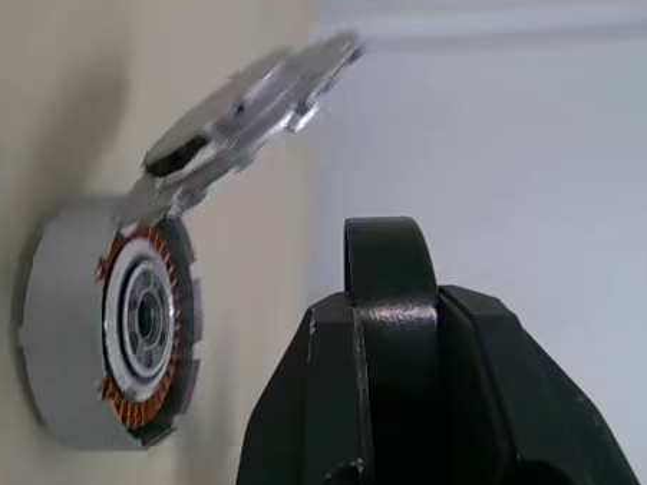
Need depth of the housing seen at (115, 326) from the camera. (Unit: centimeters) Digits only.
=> 18
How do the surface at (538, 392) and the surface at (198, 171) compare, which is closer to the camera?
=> surface at (538, 392)
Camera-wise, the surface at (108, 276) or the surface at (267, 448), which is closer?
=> surface at (267, 448)
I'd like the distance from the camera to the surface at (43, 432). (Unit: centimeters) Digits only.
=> 17
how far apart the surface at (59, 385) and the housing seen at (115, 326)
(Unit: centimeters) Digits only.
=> 2
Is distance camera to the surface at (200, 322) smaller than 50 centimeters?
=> yes
